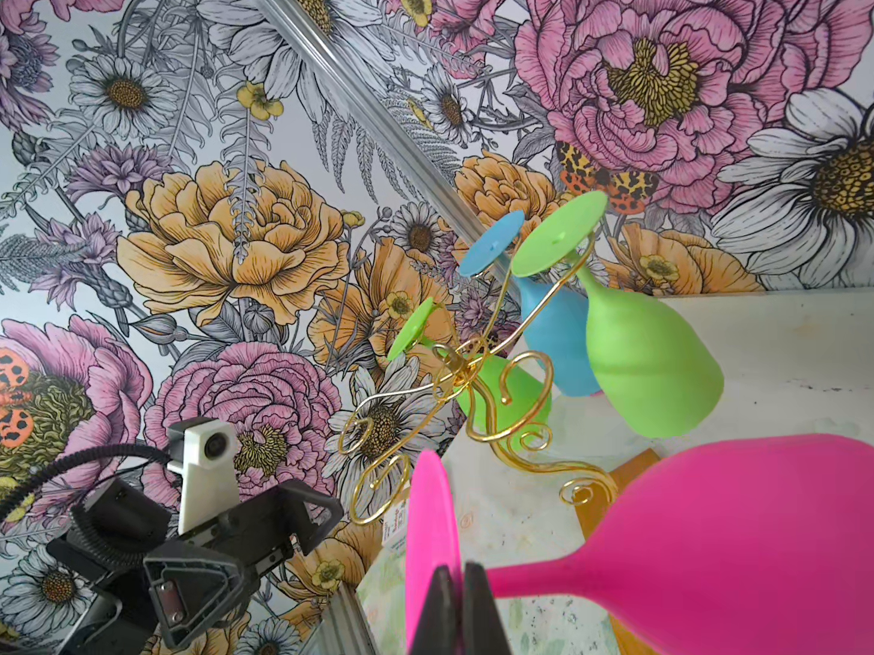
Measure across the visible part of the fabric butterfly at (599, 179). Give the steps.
True span ≈ 13.6 cm
Edges: (562, 167), (650, 197)
Span in pixels = sqrt((650 - 562)^2 + (197 - 167)^2) = 93 px
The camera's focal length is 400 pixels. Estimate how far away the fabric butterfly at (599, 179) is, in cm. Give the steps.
Distance from the camera = focal length * true span / span in pixels = 400 * 13.6 / 93 = 58.5 cm
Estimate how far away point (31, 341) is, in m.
0.596
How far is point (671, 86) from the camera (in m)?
0.439
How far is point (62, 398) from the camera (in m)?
0.615
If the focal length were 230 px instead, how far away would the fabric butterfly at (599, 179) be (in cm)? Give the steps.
Distance from the camera = focal length * true span / span in pixels = 230 * 13.6 / 93 = 33.6 cm
